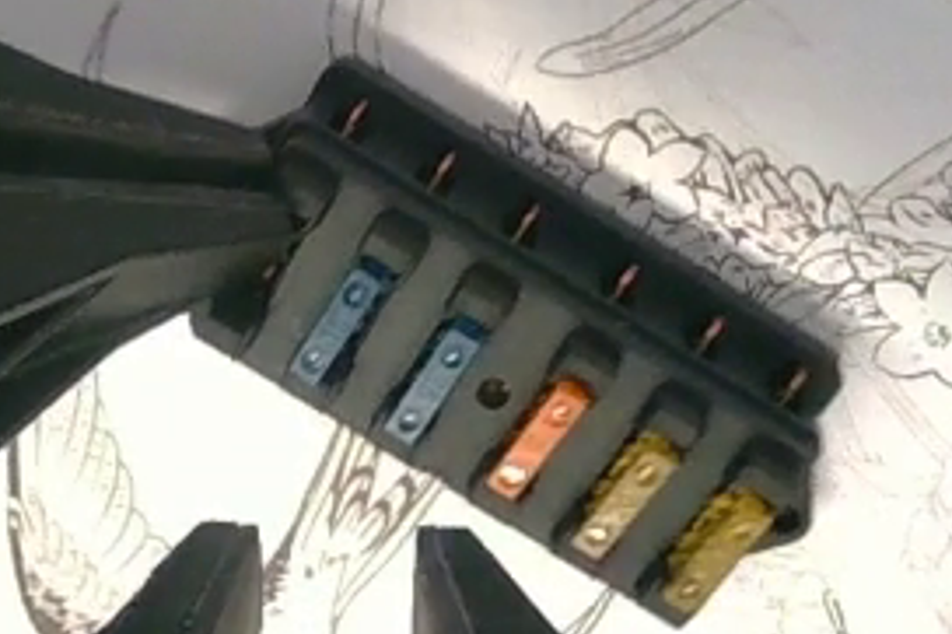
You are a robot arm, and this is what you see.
The fuse box is approximately 5.0cm in width.
The maximum extent of the fuse box is roughly 9.6cm.
The distance from the camera to the fuse box is 21.0cm.
